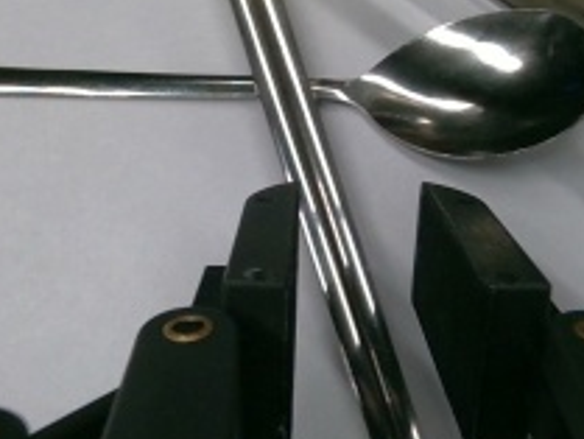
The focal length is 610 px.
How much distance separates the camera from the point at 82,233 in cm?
13.3

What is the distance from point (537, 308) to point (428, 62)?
0.258ft

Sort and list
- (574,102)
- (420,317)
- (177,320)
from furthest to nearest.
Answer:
(574,102), (420,317), (177,320)

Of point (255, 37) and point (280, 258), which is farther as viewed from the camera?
point (255, 37)

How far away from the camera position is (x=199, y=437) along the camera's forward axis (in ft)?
0.177

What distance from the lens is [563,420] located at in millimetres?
62

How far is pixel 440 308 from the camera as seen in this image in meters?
0.084

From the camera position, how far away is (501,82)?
0.126 metres

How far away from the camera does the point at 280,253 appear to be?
79 millimetres

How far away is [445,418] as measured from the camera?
0.307 ft

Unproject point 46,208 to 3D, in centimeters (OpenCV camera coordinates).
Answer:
(-5.5, -0.3, 13.6)

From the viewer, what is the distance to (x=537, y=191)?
13.1 centimetres

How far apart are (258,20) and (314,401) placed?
0.092 meters

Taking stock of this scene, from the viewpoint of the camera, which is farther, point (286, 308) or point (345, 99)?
point (345, 99)

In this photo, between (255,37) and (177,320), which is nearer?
(177,320)

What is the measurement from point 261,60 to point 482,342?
9.6 centimetres

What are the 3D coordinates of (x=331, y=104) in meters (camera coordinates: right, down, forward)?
(0.009, -0.027, 0.142)

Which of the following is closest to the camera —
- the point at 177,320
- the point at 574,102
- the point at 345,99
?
the point at 177,320

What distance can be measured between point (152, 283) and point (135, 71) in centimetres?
5.5

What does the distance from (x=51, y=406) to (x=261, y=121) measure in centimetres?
7.3

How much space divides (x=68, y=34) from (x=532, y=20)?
112mm

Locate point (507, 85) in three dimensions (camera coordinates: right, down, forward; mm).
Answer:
(45, -28, 125)

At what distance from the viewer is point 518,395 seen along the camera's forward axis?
7.1cm
